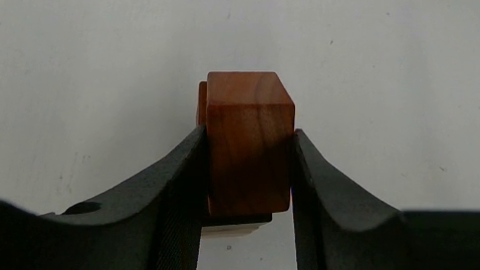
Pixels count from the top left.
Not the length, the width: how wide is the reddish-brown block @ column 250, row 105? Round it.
3 cm or so.

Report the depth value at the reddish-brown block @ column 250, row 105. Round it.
About 13 cm.

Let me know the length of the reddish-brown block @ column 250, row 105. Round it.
It's 6 cm long.

